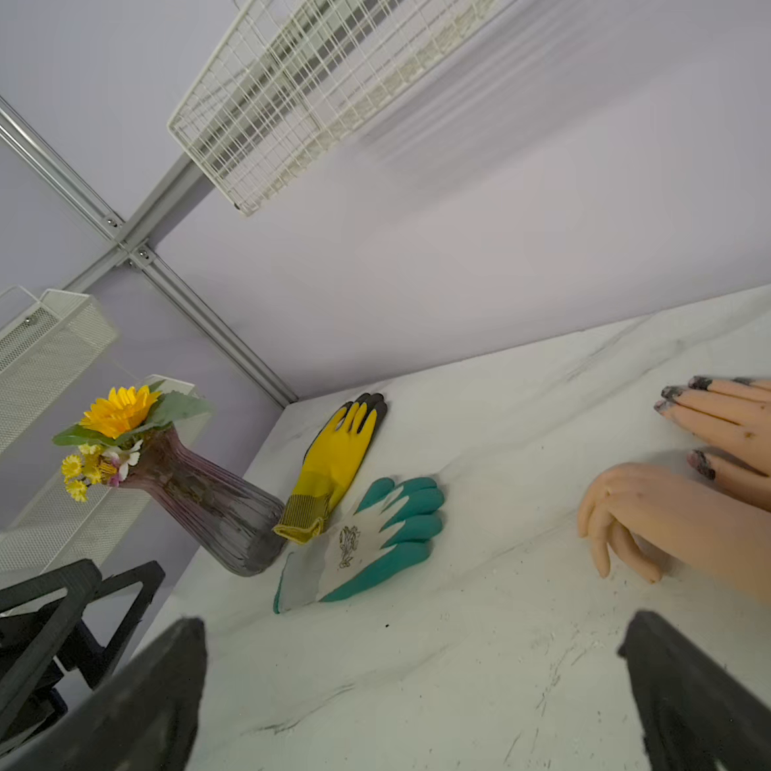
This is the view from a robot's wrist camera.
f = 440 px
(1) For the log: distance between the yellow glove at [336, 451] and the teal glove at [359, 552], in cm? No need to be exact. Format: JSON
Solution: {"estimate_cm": 18}
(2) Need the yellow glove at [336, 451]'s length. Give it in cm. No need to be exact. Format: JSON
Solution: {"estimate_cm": 22}
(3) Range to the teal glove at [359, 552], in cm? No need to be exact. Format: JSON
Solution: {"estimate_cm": 47}
